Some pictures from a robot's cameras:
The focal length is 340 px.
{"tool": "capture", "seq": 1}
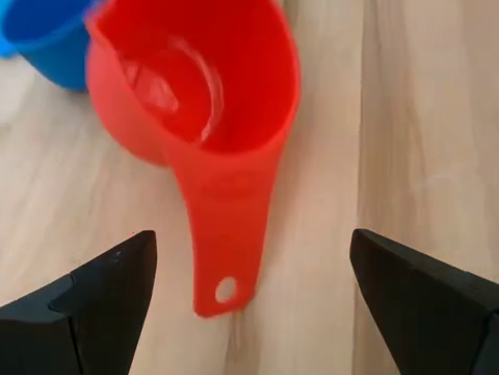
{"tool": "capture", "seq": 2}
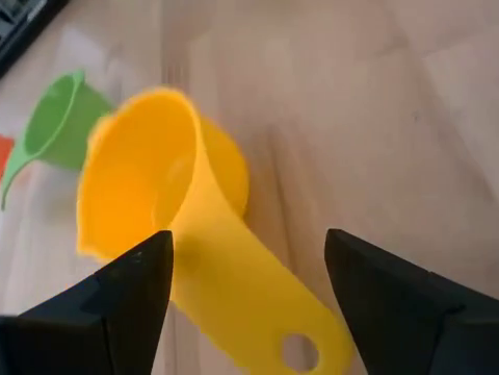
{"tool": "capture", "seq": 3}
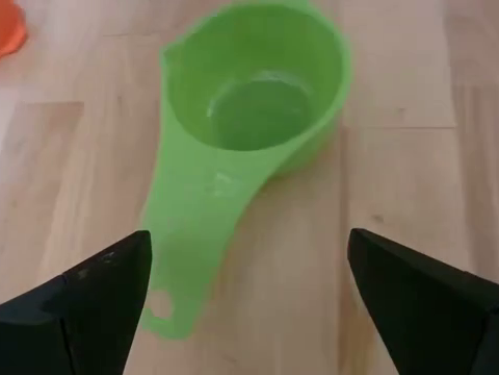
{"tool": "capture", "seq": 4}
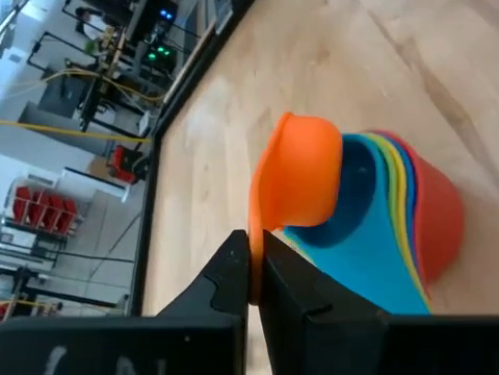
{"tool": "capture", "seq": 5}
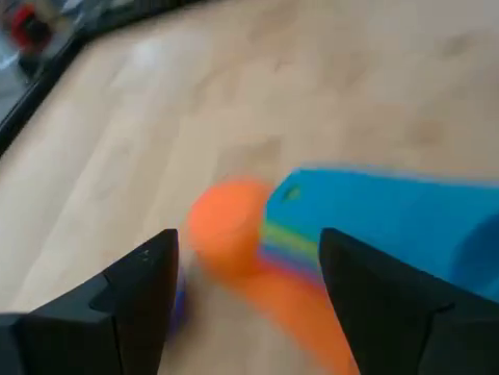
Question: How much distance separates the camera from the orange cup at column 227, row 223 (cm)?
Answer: 18 cm

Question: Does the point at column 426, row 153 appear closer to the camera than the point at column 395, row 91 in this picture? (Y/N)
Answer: Y

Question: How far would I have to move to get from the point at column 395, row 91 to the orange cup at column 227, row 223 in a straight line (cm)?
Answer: 15 cm

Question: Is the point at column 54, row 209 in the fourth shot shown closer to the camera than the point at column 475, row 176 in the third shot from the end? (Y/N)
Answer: N

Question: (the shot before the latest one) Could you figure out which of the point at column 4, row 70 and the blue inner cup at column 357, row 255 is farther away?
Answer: the point at column 4, row 70

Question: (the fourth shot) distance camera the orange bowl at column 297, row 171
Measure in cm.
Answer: 16 cm

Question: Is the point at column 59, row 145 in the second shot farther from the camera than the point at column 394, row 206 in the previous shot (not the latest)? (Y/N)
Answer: Y

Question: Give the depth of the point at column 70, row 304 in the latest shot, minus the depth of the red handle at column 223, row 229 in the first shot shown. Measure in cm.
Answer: -7 cm

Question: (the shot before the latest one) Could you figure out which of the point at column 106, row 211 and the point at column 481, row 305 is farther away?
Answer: the point at column 106, row 211

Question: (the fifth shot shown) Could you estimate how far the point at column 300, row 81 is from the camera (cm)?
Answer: 28 cm

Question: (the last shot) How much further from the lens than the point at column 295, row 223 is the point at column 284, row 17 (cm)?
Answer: 21 cm

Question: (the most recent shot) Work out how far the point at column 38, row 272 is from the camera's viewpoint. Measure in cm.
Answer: 24 cm

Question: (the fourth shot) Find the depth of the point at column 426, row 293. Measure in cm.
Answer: 14 cm

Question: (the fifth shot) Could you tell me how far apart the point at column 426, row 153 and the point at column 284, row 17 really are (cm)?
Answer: 23 cm

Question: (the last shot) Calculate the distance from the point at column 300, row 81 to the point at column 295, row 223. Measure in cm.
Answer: 17 cm

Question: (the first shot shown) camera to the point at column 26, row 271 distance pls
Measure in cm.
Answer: 17 cm

